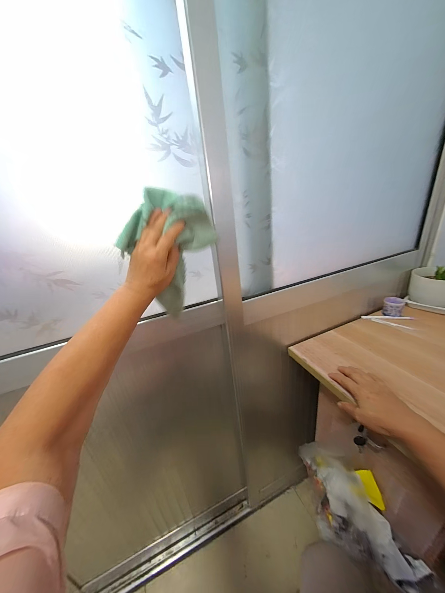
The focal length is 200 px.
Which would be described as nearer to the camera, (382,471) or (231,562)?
(382,471)

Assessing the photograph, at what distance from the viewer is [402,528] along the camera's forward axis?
1.358ft

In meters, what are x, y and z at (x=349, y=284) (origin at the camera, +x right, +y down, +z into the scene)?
(0.450, -0.042, 0.727)

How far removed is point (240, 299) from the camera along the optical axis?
0.47 m

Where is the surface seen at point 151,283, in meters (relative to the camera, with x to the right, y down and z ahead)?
(-0.117, -0.022, 0.336)

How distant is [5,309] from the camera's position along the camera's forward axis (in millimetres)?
347

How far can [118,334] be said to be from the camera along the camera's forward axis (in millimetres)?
292

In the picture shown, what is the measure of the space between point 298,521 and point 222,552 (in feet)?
1.00

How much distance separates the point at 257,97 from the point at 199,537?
1.31m

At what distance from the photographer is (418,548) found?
394mm

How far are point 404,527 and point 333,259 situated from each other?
2.629ft

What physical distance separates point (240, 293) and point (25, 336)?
416 millimetres

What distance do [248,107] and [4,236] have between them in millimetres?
463

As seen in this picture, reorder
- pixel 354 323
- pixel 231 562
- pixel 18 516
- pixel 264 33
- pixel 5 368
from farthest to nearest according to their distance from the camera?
pixel 231 562 > pixel 354 323 > pixel 5 368 > pixel 264 33 > pixel 18 516

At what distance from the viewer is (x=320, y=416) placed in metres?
0.58

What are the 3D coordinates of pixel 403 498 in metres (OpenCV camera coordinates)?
(0.357, 0.399, 0.404)

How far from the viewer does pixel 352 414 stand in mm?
389

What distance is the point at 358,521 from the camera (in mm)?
444

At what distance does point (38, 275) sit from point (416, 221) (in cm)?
100.6

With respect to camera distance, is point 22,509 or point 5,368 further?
point 5,368

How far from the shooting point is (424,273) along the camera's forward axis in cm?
67.6

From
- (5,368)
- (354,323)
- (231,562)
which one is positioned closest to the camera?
(5,368)

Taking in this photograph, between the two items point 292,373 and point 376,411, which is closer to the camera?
point 376,411
